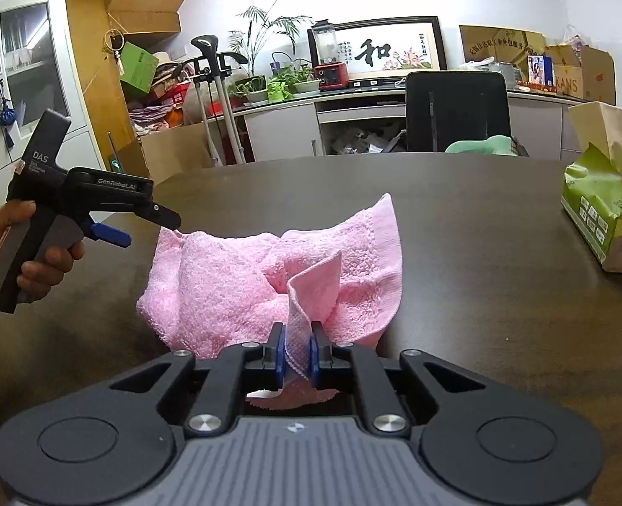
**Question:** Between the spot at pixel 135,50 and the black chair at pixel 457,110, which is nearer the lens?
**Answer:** The black chair at pixel 457,110 is closer.

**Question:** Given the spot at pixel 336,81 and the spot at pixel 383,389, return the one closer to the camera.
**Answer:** It's the spot at pixel 383,389.

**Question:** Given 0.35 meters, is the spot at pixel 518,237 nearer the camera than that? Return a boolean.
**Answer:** true

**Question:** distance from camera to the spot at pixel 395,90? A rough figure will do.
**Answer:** 1.4 meters from the camera.

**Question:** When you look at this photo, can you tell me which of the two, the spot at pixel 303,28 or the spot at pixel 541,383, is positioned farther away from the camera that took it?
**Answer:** I'd go with the spot at pixel 303,28.

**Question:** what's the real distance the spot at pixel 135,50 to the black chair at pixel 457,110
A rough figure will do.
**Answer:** 2.1 meters

